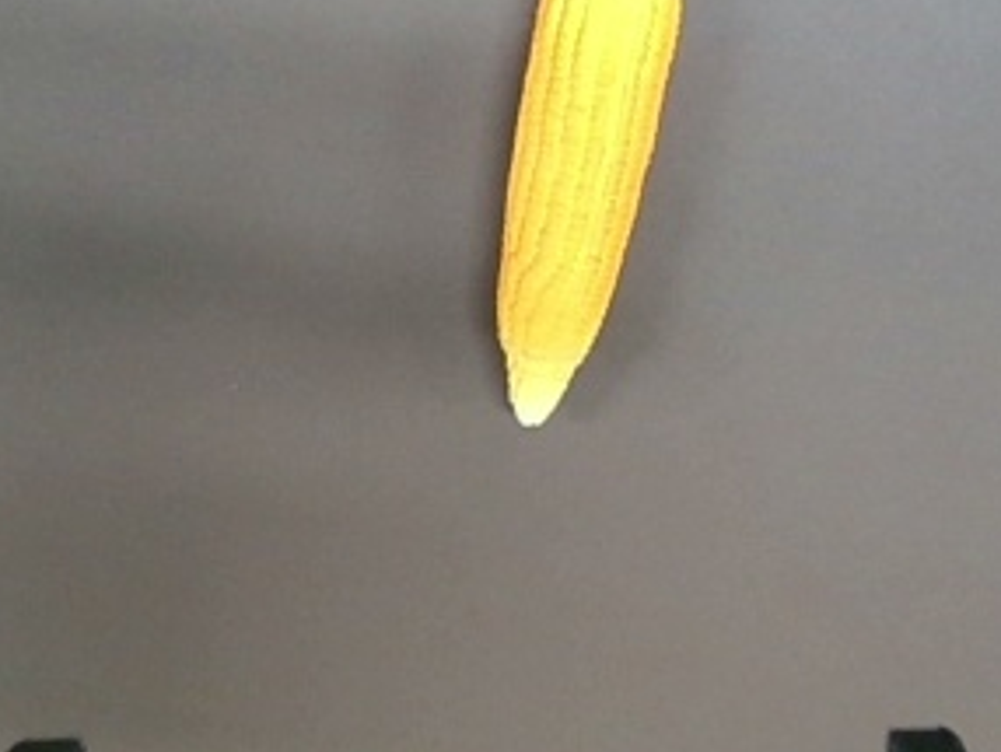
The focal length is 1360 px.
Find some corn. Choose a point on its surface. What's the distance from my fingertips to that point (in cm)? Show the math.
Where the fingertips would meet: at (493, 750), depth ≈ 16.4 cm
Corn: at (610, 15), depth ≈ 46.3 cm
Forward = object depth − fingertip depth = 46.3 − 16.4 = 29.9 cm
Right of the fingertips ≈ 2.0 cm
Down from the fingertips ≈ -14.2 cm
Distance = √(forward² + right² + down²) = √(29.9² + 2.0² + (-14.2)²) = 33.2 cm
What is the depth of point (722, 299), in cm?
53.2
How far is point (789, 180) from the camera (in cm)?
52.0
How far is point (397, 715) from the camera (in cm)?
58.5
